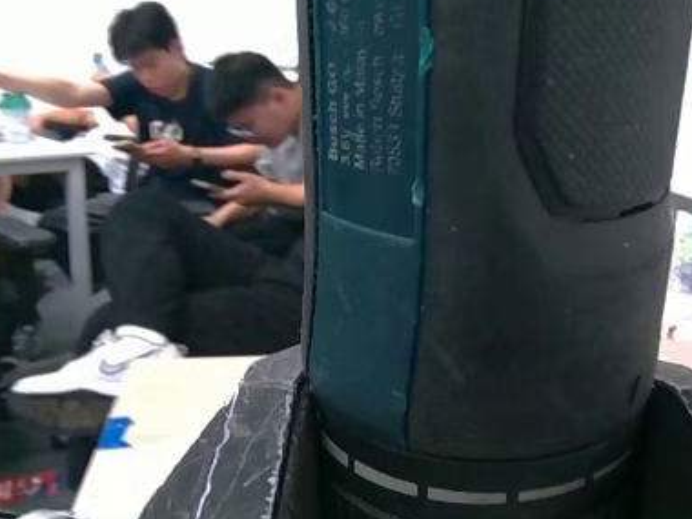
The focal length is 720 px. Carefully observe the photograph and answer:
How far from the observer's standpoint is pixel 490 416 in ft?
0.216

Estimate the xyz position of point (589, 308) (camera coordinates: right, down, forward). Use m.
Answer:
(0.023, 0.005, 0.064)

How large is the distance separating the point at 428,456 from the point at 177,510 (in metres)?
0.024

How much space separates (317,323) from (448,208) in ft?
0.069

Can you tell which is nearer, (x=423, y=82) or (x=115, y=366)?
(x=423, y=82)

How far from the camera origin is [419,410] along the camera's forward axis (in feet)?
0.221

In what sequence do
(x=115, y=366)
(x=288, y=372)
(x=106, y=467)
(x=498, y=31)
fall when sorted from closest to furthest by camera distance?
(x=498, y=31) < (x=288, y=372) < (x=106, y=467) < (x=115, y=366)

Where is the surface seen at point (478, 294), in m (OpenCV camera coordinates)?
(0.012, 0.003, 0.062)

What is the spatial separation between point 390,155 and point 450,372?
0.020m

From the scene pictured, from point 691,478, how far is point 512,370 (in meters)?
0.022

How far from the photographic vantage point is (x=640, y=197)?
0.063 meters

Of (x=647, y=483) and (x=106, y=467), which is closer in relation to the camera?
(x=647, y=483)

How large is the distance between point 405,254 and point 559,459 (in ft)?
0.086

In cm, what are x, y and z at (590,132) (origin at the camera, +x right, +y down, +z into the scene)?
(2.1, -1.1, 6.0)

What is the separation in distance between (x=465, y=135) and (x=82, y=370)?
1142 mm

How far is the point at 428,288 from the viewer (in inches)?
2.49

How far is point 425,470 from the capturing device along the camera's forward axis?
0.070 metres

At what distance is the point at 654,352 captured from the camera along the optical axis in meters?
0.073

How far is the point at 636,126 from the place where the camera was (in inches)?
2.41

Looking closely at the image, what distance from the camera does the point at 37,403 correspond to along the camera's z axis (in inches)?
42.55

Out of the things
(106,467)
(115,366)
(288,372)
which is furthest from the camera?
(115,366)

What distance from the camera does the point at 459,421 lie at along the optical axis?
0.219 ft
